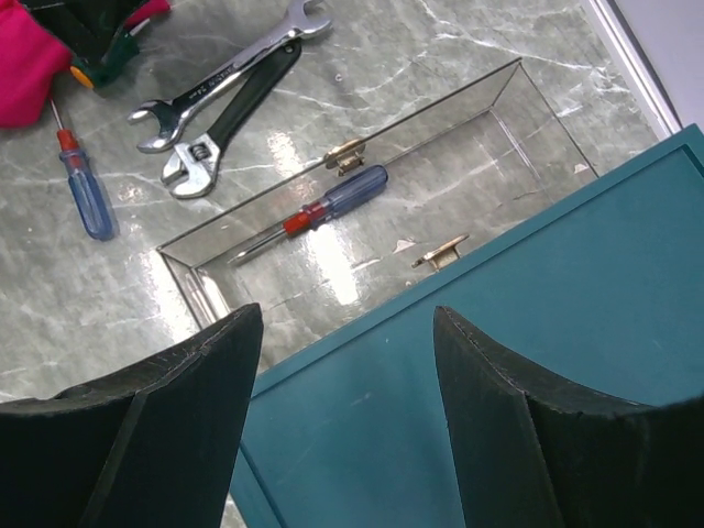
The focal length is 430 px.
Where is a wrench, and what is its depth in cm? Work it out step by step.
Position in the image: (194, 162)
Endpoints: (174, 195), (265, 58)
Size in pixels = sqrt((265 - 174)^2 + (195 - 58)^2) = 164 px
Physical size ≈ 15.8 cm
Depth = focal length * physical size / size in pixels = 430 * 15.8 / 164 = 41.4 cm
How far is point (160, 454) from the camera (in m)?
0.076
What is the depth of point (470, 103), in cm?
42.0
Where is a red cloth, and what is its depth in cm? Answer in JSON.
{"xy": [33, 55], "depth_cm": 37.0}
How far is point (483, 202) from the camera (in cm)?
41.0
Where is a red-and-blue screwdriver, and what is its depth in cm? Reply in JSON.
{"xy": [355, 191], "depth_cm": 38.9}
